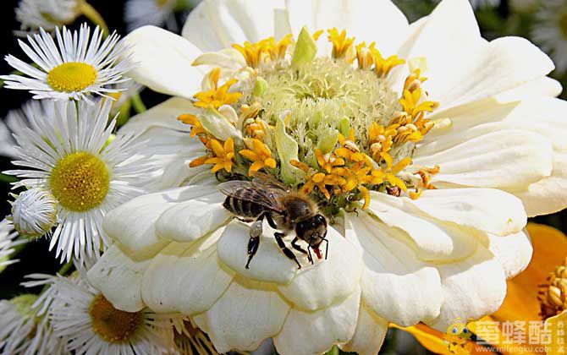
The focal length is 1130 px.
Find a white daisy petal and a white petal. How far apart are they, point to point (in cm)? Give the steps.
White daisy petal: pixel (394, 275), depth ≈ 12.9 cm
White petal: pixel (492, 159), depth ≈ 14.0 cm
Difference across the image ≈ 1.9 cm
Depth difference = 14.0 − 12.9 = 1.1 cm
Distance = √(difference across the image² + depth difference²) = √(1.9² + 1.1²) = 2.2 cm
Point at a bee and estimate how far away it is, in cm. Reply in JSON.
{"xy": [276, 215], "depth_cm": 13.0}
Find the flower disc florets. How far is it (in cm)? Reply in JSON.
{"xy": [314, 120], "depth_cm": 14.4}
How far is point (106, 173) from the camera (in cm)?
13.8
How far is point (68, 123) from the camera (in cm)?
13.7
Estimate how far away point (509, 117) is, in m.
0.15
